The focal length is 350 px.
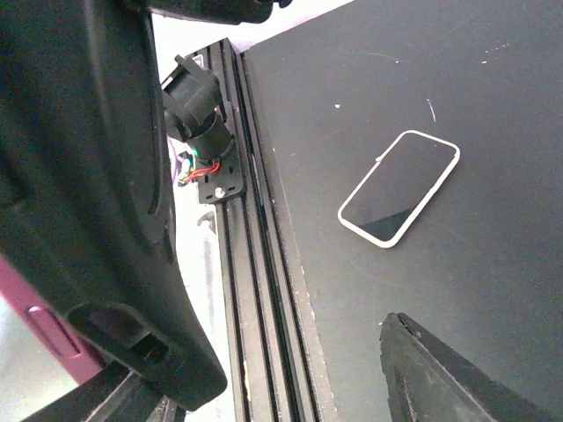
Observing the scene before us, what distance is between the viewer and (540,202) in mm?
346

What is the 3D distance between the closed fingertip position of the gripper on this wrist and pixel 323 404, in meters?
0.276

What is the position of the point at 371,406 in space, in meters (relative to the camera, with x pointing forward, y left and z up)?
(0.310, -0.085, -0.177)

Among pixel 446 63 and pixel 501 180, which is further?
pixel 446 63

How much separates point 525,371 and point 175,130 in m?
0.438

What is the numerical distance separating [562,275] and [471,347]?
106mm

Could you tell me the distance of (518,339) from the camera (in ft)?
0.974

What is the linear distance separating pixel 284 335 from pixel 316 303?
0.049 metres

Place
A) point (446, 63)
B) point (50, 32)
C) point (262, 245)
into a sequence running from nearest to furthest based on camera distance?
point (50, 32), point (262, 245), point (446, 63)

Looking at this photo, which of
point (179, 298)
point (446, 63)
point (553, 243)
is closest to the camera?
point (179, 298)

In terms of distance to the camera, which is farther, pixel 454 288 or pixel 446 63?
pixel 446 63

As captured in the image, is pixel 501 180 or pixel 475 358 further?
pixel 501 180

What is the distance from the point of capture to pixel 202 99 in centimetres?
42.9

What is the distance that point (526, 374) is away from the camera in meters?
0.283

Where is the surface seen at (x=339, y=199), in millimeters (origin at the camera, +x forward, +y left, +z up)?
(428, -77, 16)

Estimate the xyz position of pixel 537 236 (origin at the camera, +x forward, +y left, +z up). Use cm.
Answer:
(33.2, -25.2, -2.4)

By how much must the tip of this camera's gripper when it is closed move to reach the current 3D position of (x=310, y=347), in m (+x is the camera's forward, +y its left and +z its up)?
(0.258, -0.030, -0.106)

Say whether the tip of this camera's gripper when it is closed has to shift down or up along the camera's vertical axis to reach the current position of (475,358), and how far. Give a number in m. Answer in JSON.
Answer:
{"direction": "down", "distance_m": 0.096}

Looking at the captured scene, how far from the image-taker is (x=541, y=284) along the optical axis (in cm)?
31.1

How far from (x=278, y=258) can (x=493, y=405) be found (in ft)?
1.215

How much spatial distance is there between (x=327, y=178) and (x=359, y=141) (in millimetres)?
69

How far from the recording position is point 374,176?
424mm

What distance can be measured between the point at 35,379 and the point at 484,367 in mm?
528

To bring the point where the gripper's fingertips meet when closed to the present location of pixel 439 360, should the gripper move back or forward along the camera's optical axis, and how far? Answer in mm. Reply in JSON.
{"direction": "back", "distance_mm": 31}

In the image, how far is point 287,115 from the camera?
0.536 m

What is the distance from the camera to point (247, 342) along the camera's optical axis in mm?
379

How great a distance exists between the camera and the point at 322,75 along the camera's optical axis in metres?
0.555
